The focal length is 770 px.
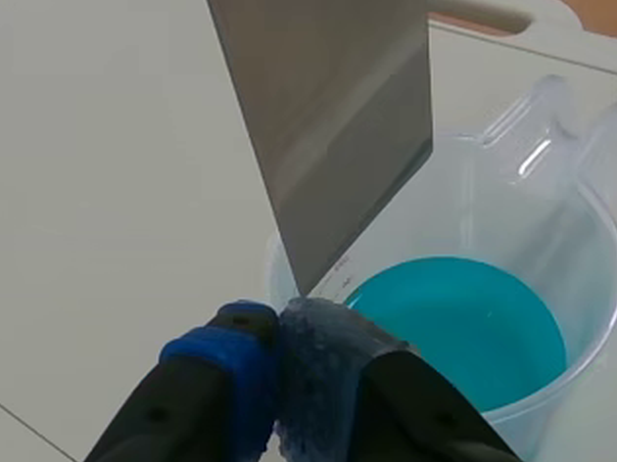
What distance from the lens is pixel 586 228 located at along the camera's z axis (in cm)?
28.8

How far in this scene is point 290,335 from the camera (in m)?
0.120

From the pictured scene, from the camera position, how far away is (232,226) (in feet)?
1.115

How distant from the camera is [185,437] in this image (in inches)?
3.38

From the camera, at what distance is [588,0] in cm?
67.1

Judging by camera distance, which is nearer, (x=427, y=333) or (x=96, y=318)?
(x=427, y=333)

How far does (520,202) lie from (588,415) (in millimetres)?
79

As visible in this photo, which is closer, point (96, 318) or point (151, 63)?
point (96, 318)

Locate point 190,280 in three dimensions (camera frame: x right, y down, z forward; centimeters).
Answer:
(-5.1, 2.2, 32.8)

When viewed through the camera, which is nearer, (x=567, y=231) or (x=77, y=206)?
(x=567, y=231)

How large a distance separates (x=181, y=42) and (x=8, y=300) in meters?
0.165

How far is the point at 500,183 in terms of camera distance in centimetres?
24.6

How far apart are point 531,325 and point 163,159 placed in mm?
189

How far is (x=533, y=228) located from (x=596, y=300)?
0.050 meters

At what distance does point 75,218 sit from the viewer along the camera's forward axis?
0.360 meters

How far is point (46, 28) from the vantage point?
44.3 cm

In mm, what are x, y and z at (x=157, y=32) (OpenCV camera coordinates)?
(-82, -107, 421)

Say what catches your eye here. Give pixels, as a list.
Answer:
- metal plate (308, 40)
